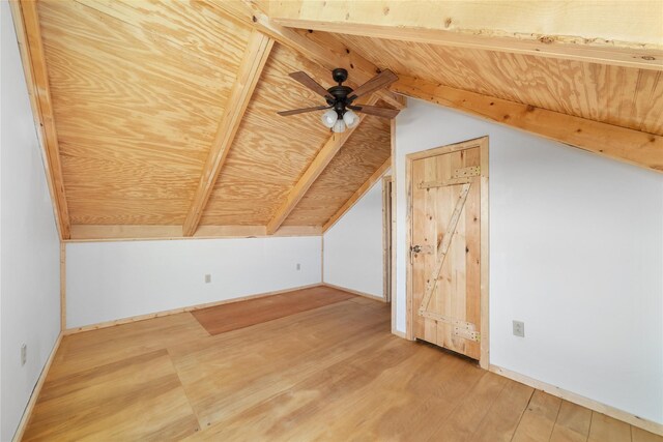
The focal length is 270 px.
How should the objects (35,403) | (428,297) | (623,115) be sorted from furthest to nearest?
(428,297), (35,403), (623,115)

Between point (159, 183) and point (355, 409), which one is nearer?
point (355, 409)

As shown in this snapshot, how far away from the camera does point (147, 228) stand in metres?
3.48

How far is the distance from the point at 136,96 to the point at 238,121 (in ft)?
2.43

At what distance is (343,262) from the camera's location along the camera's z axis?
4.90 meters

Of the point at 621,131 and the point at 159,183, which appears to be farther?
the point at 159,183

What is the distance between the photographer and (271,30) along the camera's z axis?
5.89ft

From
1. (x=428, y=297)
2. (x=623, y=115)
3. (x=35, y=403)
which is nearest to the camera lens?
(x=623, y=115)

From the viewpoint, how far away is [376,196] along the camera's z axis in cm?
433

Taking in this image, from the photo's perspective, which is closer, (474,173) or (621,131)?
(621,131)

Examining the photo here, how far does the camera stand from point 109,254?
3.17 m

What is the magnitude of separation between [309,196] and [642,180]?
336 cm

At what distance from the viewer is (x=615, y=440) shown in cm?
152

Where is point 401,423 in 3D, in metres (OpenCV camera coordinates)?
(0.43, 1.25, 1.63)

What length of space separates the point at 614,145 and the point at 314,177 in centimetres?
274

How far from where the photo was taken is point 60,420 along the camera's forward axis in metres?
1.64

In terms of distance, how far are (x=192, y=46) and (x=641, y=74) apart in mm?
2409

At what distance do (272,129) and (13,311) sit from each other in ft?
7.38

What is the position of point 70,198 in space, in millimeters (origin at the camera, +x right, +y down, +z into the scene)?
(-2585, -226, 2645)

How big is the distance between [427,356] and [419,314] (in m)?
0.40

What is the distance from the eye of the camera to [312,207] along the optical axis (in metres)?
4.48

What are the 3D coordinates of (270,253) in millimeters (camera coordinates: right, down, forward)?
(-1048, 555, 4609)

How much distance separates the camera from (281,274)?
4719 millimetres
